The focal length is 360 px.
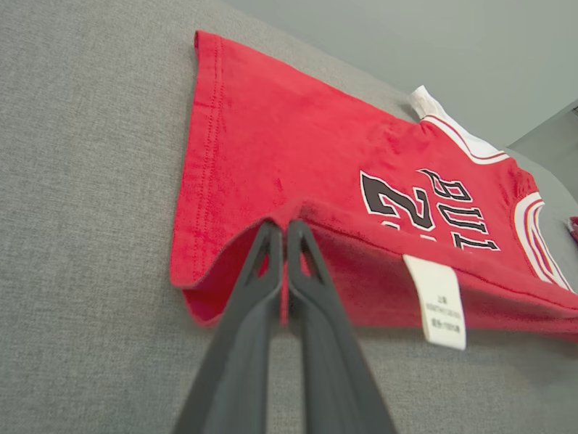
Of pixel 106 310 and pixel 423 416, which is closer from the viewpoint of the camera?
pixel 106 310

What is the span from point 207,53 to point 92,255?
0.555 feet

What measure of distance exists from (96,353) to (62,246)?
0.165 ft

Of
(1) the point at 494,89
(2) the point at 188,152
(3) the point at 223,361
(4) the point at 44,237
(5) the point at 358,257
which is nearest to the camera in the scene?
(3) the point at 223,361

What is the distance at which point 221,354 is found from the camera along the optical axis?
61 mm

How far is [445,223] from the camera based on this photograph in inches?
12.26

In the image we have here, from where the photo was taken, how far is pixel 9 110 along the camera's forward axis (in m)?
0.171

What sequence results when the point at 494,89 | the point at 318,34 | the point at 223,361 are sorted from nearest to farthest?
the point at 223,361
the point at 318,34
the point at 494,89

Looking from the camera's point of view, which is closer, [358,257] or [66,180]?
[358,257]

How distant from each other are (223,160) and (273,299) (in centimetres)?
15.5

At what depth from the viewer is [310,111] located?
0.288 metres

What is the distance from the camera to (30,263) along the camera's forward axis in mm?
146

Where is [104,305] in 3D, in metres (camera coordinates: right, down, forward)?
(-0.082, 0.040, 0.154)

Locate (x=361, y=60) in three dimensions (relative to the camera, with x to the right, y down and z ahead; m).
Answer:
(0.151, -0.324, 0.733)

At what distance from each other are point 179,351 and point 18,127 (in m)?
0.139

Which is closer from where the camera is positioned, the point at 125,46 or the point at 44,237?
the point at 44,237

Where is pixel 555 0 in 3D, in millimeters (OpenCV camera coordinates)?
(494, -402, 648)

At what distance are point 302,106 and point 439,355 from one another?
210mm

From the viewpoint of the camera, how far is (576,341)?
349mm

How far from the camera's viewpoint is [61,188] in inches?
6.52

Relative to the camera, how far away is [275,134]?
0.254m

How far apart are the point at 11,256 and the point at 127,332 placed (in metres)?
0.059

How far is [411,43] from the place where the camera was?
0.709 m
